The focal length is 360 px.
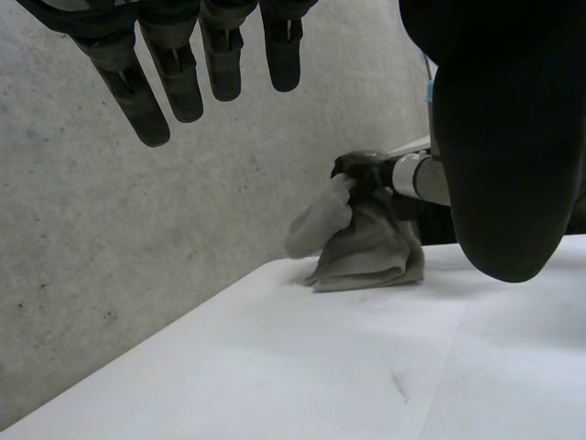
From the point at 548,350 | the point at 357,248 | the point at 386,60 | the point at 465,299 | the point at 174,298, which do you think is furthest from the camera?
the point at 386,60

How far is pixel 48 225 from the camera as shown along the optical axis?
1.885ft

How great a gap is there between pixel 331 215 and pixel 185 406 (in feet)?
1.14

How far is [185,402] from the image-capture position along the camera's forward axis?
1.412 feet

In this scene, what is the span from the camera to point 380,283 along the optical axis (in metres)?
0.60

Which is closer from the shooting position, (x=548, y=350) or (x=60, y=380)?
(x=548, y=350)

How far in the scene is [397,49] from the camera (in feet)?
6.70

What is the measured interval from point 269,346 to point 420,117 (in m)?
2.13

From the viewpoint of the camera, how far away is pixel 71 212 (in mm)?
605

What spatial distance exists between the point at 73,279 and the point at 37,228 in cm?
9.9

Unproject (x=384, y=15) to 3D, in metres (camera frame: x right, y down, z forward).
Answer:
(0.487, -1.123, 1.926)

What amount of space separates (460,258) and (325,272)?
233 millimetres

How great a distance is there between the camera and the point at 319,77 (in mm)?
1307

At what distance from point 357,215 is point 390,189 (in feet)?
0.23

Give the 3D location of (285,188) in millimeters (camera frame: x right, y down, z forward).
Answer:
(-26, -104, 1078)

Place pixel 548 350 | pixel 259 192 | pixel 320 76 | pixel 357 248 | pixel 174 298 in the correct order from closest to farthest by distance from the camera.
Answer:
pixel 548 350 → pixel 357 248 → pixel 174 298 → pixel 259 192 → pixel 320 76

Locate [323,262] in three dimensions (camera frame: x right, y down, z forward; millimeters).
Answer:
(54, 72, 655)

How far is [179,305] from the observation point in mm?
752

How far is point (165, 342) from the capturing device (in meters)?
0.64

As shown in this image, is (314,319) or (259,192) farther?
(259,192)

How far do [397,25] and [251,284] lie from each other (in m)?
1.95

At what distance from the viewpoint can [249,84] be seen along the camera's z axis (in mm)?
1002
